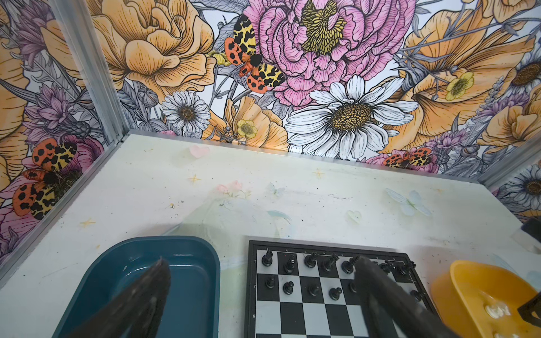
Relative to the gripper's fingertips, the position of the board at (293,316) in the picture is lower.
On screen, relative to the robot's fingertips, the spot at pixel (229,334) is lower.
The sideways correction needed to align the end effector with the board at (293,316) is 1 cm right.
